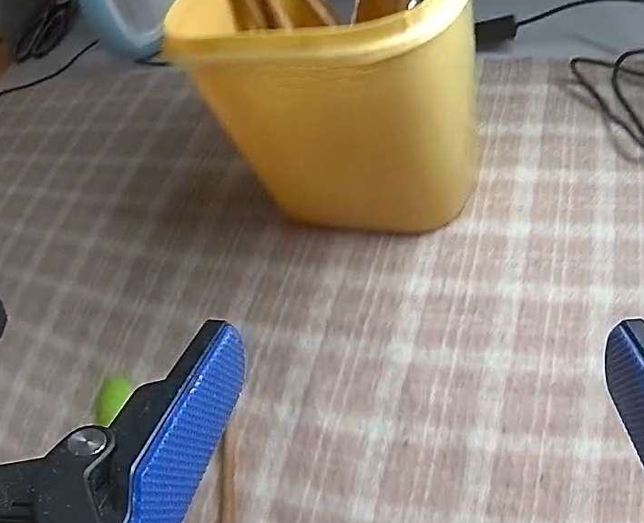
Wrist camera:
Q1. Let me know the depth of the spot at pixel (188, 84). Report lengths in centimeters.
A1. 46.3

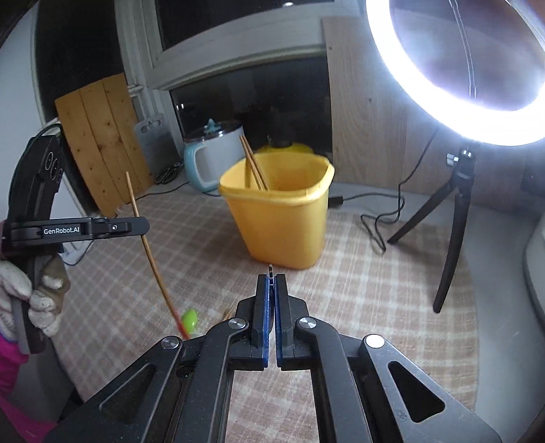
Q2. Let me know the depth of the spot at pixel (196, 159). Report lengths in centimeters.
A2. 49.5

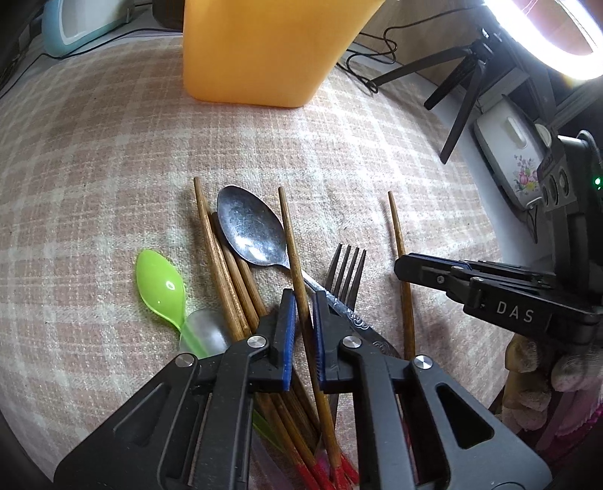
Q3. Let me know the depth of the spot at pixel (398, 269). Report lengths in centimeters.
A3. 15.4

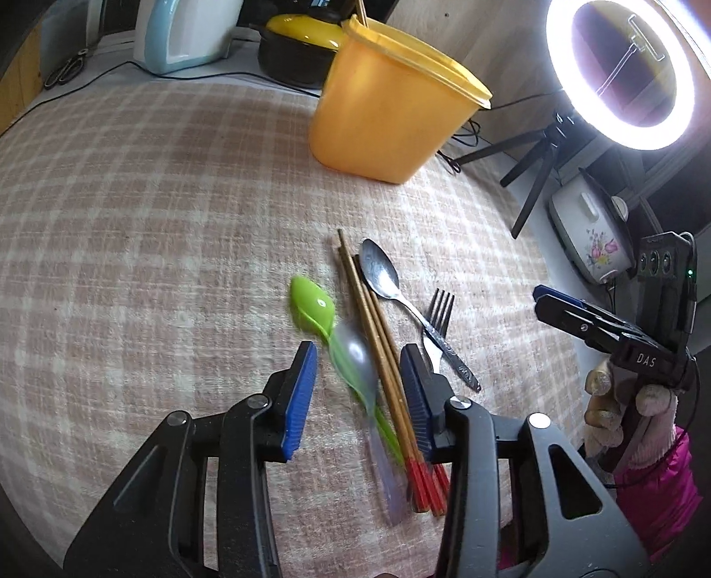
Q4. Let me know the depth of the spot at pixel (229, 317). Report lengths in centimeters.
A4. 15.8

